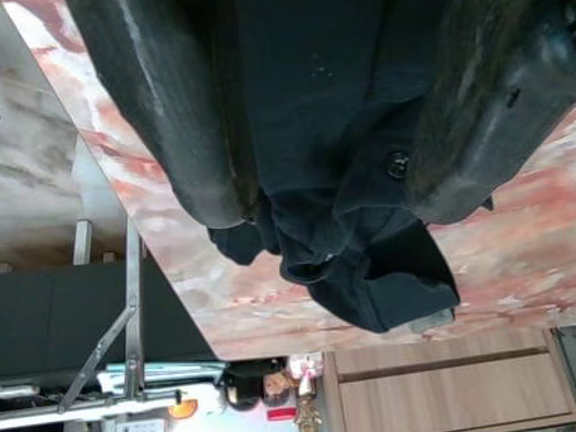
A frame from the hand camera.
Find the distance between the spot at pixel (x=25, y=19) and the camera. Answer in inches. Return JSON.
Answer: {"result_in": 8.8}
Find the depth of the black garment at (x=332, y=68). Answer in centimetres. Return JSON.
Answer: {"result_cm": 20.1}
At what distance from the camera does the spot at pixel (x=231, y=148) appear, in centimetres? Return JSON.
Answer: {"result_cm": 7.5}
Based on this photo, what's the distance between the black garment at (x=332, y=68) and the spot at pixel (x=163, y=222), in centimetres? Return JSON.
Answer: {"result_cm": 21.8}
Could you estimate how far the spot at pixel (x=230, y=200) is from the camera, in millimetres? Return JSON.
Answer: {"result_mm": 85}
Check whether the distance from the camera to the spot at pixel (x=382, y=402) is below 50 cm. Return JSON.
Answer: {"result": false}
